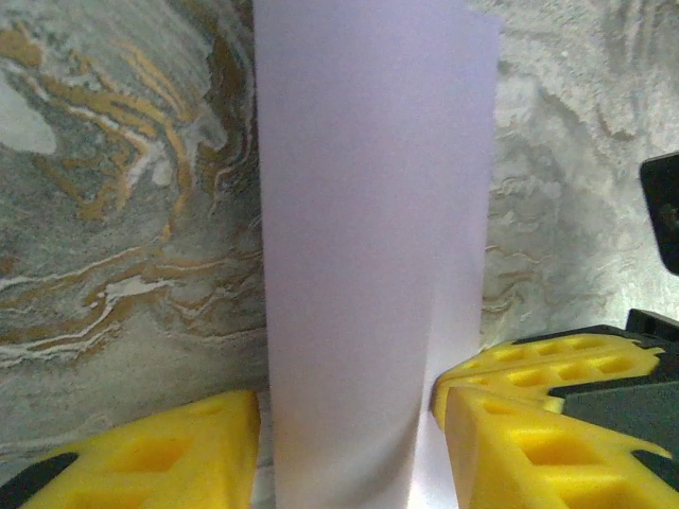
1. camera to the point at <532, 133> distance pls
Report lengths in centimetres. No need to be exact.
That's 14 cm.
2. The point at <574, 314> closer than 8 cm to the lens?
No
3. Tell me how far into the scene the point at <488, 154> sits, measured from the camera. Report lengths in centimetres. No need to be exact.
Approximately 13 cm.
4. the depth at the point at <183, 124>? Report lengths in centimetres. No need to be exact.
8 cm or so.
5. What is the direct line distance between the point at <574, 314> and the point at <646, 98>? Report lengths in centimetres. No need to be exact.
It's about 10 cm.
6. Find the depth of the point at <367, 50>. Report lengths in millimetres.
Around 69 mm.
